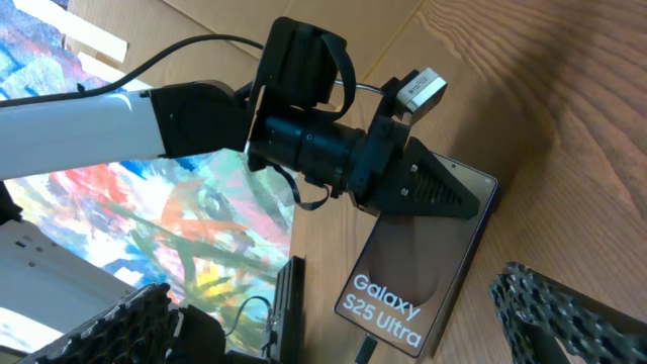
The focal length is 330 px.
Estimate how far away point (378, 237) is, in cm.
27.9
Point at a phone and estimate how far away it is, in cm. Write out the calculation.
Pixel: (396, 301)
Endpoints: (373, 228), (465, 273)
Apparent span = sqrt((465 - 373)^2 + (273 - 228)^2) = 102 px
Actual span: about 8.0 cm
Distance = focal length * actual span / apparent span = 330 * 8.0 / 102 = 25.9 cm
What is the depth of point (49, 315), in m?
0.285
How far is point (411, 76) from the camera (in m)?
0.287
